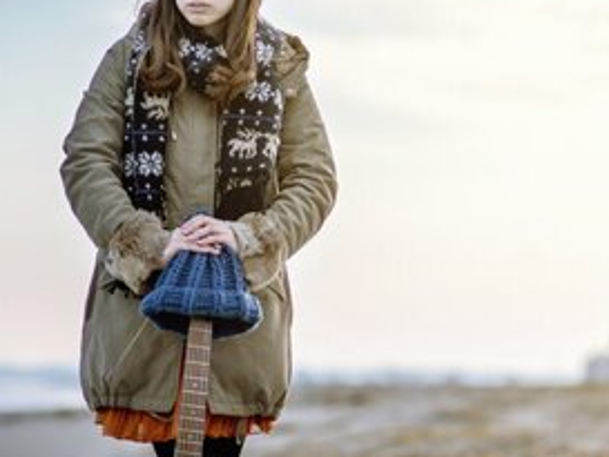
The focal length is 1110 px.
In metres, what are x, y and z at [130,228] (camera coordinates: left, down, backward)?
(0.51, 0.00, -3.31)

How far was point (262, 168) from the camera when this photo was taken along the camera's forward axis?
11.7 ft

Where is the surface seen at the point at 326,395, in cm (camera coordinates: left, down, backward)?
(-66, 497, -3266)

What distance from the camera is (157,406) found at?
3.42m

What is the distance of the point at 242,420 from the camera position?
3.52 metres

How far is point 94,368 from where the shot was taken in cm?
345

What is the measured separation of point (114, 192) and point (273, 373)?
2.41ft

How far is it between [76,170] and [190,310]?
0.62 m

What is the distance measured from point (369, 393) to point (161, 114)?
97.2ft

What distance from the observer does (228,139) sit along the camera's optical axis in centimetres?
354

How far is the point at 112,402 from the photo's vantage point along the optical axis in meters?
3.43

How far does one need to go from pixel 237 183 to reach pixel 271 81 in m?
0.35

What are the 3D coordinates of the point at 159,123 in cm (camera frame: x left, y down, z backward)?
(44, -32, -351)

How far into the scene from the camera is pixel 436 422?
66.0 ft

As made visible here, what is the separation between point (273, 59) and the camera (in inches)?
143

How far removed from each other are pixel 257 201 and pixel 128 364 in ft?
2.14

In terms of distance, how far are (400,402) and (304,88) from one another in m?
23.6

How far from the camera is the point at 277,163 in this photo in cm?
369
